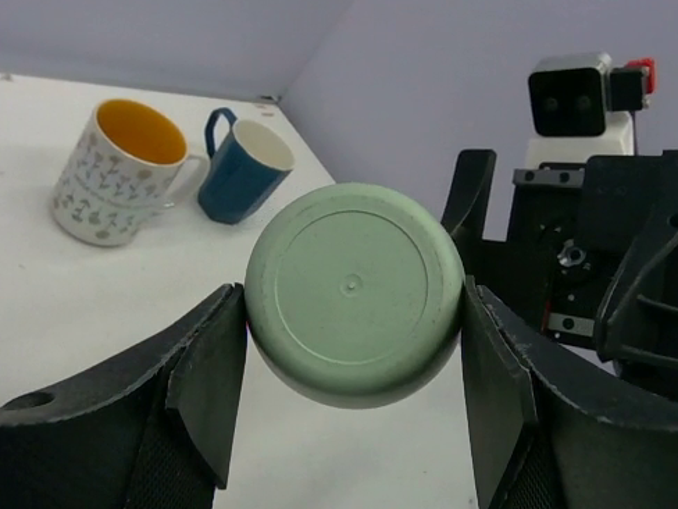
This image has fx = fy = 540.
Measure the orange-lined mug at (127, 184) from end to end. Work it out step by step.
Physical span ≈ 13.7 cm
Edge pixels: (97, 244), (163, 115)
Span in the image = √((163 - 97)² + (244 - 115)²) = 145 px
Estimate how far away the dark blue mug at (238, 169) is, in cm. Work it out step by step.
Physical span ≈ 12.7 cm
Edge pixels: (215, 221), (259, 123)
Span in the image = √((259 - 215)² + (221 - 123)²) = 107 px
Depth = focal length × physical span / span in the image = 540 × 12.7 / 107 = 64.1 cm
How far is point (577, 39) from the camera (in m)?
0.736
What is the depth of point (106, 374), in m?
0.092
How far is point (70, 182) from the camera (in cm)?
47.9
